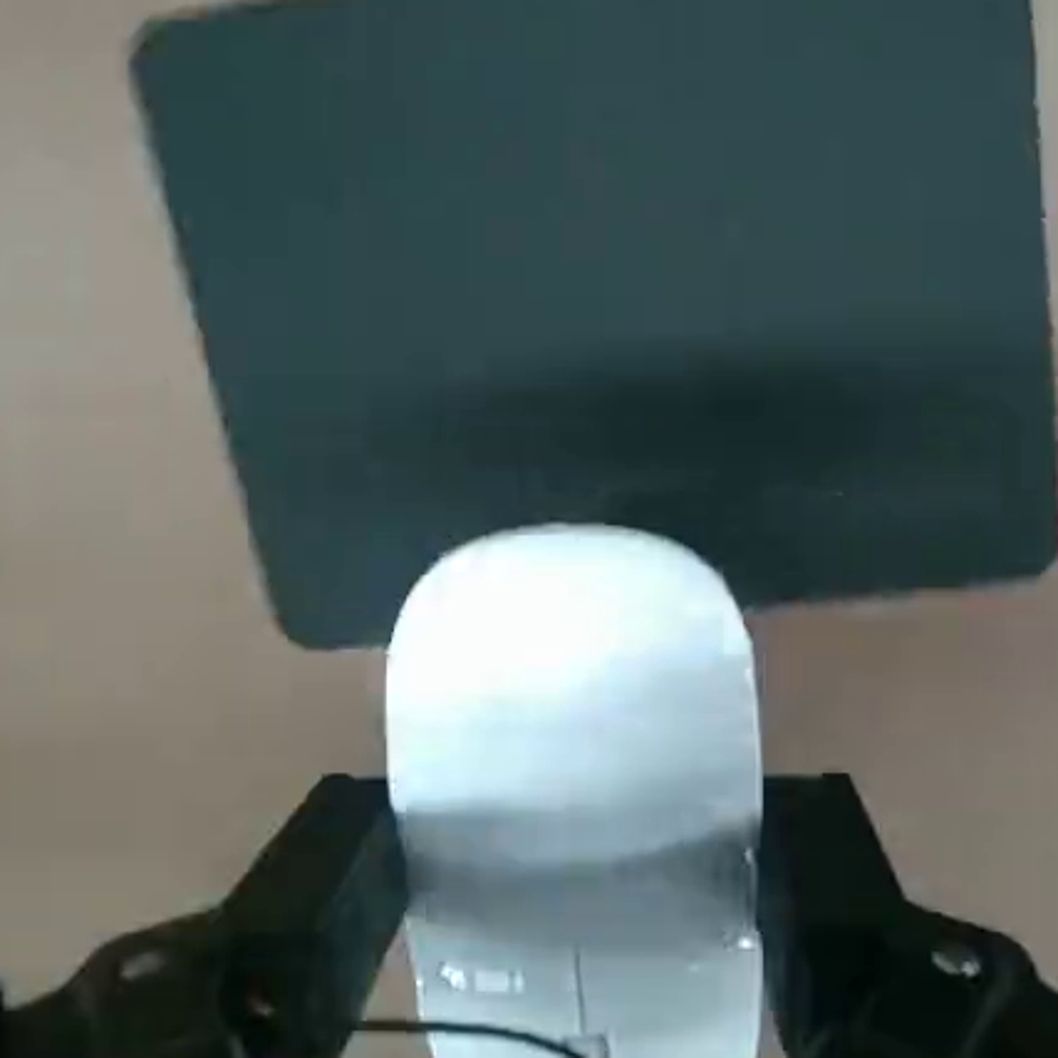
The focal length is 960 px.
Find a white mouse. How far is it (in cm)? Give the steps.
Position in the image: (571, 667)
Edges: (397, 807), (759, 807)
Apparent span = 759 − 397 = 362 px
Real span ≈ 5.0 cm
Depth = focal length × real span / apparent span = 960 × 5.0 / 362 = 13.3 cm
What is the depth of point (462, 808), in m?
0.132
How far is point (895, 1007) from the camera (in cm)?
9.1
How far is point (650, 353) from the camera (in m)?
0.227
